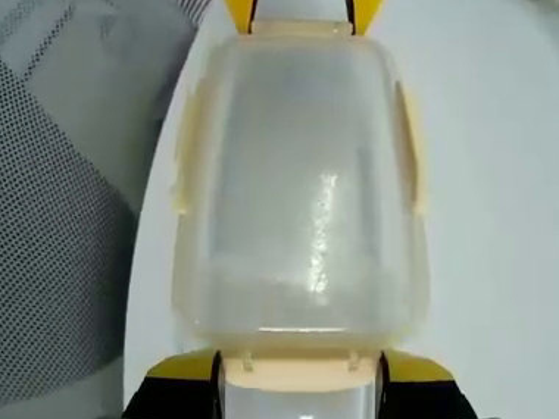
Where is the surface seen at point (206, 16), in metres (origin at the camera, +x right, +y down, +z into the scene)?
(-0.083, -0.215, 0.294)

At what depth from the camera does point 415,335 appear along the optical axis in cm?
18.1

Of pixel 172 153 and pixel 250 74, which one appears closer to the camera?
pixel 250 74

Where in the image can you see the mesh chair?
(18, 241)

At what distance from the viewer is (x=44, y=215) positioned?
18.1cm

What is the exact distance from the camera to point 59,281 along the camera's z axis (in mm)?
187

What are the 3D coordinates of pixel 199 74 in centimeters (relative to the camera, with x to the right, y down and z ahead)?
(-7.5, -12.5, 26.2)

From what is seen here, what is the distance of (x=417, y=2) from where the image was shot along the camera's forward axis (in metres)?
0.287

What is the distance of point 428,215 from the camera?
206mm

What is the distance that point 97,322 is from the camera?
8.25 inches

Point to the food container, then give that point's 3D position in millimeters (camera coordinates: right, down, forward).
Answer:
(302, 197), at (13, -7, 183)

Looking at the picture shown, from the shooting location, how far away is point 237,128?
0.638ft

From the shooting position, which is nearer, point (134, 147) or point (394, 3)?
point (134, 147)

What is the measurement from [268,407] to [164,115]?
10.48 inches

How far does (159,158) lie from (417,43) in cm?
26.8

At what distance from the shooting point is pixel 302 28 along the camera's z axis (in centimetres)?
16.7

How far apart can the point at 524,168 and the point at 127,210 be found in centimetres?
35.2

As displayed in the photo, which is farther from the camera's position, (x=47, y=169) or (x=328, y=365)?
(x=47, y=169)

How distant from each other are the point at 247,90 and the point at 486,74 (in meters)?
0.245
